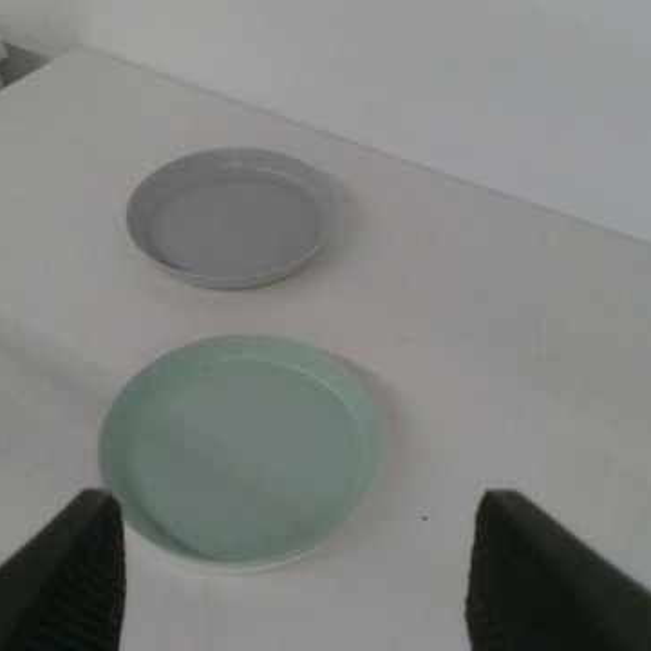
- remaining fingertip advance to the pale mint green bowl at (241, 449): 38.1 centimeters
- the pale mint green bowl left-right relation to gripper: left
